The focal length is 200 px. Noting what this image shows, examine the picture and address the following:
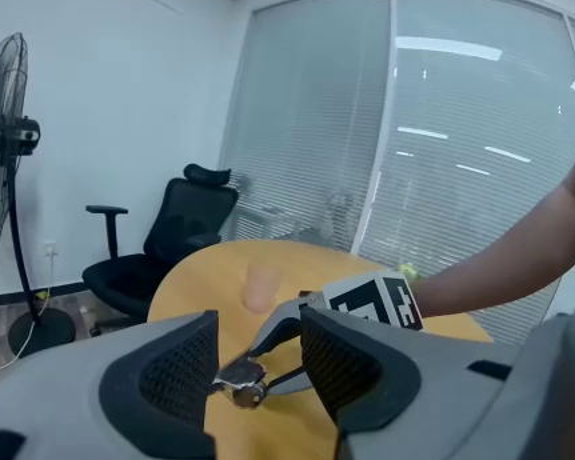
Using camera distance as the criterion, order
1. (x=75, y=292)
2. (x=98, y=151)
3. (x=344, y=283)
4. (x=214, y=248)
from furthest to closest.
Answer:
(x=75, y=292)
(x=98, y=151)
(x=214, y=248)
(x=344, y=283)

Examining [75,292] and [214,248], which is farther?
[75,292]

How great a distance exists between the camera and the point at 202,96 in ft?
4.125

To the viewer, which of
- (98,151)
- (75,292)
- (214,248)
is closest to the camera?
(214,248)

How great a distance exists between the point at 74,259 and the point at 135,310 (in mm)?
837

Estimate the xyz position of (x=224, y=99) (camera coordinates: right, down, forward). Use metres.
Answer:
(-0.451, -0.997, 1.293)

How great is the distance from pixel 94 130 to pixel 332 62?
1470 millimetres

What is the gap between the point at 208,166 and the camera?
1.424 m

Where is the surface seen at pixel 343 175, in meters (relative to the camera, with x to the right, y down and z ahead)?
(0.299, -0.283, 1.038)

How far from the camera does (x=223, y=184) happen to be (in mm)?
1244

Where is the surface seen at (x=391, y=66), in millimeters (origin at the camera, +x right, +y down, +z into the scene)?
(563, -805, 801)

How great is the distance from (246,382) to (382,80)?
1.267 metres

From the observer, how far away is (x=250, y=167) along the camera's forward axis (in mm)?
1302

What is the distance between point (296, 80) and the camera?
1.058 meters

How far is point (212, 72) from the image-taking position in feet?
4.077

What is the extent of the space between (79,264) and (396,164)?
77.20 inches

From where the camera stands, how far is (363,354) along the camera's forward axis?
63 millimetres

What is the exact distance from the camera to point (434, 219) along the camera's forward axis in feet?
2.808

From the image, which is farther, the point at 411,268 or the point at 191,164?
the point at 191,164

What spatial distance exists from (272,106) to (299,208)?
0.689 m

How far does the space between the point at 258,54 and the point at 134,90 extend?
90.7cm

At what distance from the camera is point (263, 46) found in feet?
3.622

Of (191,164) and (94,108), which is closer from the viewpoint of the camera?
(94,108)
